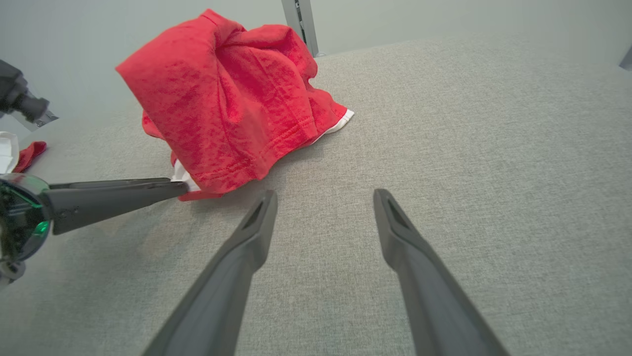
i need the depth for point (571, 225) Roughly 6.5 inches.
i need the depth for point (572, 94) Roughly 9.6 inches.
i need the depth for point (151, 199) Roughly 6.9 inches.
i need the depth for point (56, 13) Roughly 25.9 inches.
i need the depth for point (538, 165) Roughly 7.7 inches.
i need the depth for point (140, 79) Roughly 5.8 inches.
